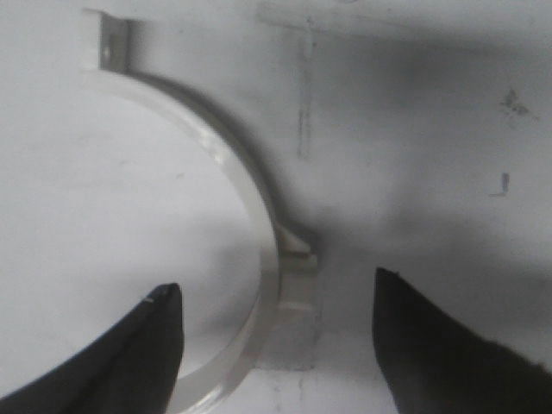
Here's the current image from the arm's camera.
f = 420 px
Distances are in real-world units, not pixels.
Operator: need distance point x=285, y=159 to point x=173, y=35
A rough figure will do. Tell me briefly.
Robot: The distance is about 2 inches.
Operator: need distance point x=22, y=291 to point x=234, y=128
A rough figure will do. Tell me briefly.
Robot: The distance is about 4 inches.
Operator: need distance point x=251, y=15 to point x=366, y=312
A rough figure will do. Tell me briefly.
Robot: The distance is about 4 inches.
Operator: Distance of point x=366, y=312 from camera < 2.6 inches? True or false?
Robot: False
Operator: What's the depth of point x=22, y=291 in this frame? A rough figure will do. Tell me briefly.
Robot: That's 6 inches.
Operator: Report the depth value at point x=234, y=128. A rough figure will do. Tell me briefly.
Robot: 6 inches, roughly.
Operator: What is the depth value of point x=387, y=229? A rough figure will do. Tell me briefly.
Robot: Depth: 6 inches.
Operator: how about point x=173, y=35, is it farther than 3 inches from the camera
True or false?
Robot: True
